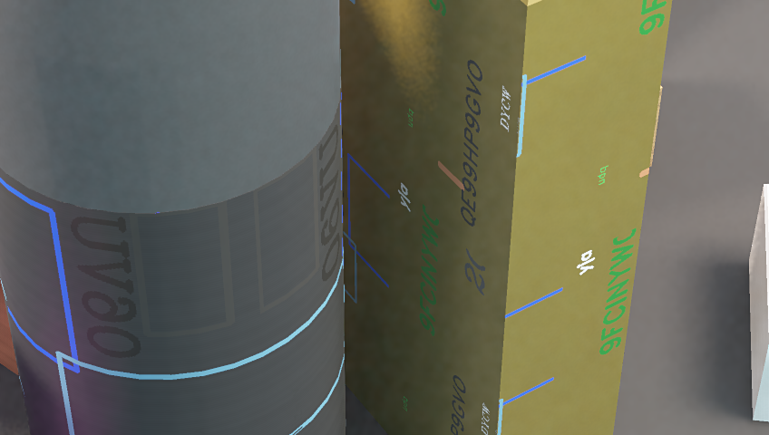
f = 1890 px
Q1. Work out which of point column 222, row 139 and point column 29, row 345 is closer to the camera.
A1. point column 222, row 139

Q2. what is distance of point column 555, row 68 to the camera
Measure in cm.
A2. 38

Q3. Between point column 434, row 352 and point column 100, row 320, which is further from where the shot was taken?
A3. point column 434, row 352

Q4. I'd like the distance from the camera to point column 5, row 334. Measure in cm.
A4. 52

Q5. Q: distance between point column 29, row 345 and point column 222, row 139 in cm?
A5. 8

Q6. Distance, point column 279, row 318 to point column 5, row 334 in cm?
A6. 15

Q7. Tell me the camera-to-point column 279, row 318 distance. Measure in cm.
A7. 40

